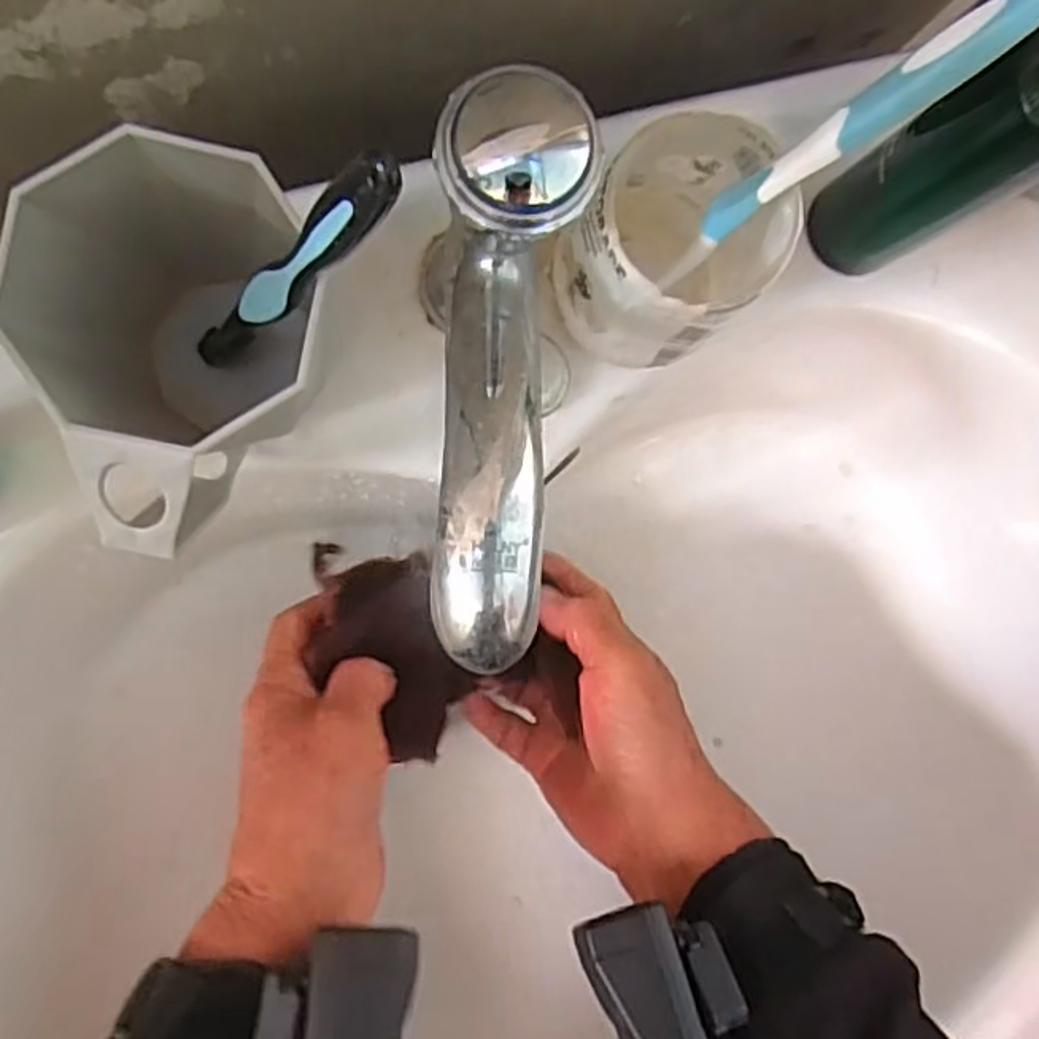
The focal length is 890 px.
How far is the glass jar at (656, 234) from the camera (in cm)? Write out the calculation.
Edges: (573, 340), (775, 140)
Actual span ≈ 10.2 cm
Span in the image = √((775 − 573)² + (340 − 140)²) = 284 px
Distance = focal length × actual span ÷ span in the image = 890 × 10.2 ÷ 284 = 32.0 cm
